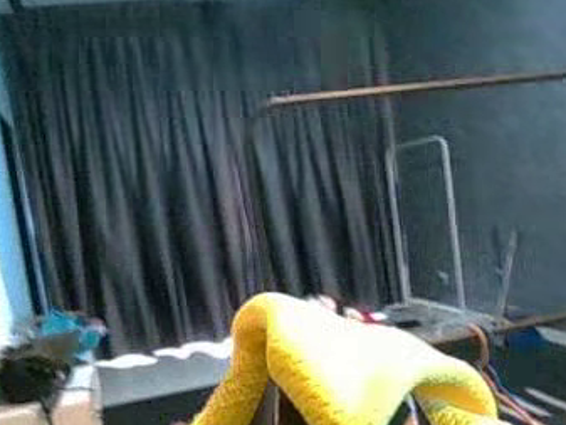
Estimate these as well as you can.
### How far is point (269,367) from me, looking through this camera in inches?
Around 3.3 inches.

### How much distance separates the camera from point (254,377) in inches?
3.7 inches or so.

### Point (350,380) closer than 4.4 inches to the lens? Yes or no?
yes

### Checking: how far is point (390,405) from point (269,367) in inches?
approx 0.6 inches

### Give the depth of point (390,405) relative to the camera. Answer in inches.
3.1 inches.

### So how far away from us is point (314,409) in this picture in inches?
3.0 inches, roughly.

